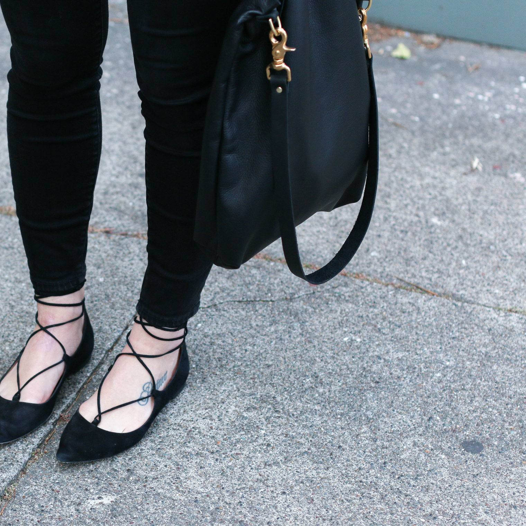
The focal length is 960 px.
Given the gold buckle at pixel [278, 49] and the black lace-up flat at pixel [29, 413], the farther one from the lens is the black lace-up flat.
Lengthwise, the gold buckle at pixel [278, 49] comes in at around 0.08 m.
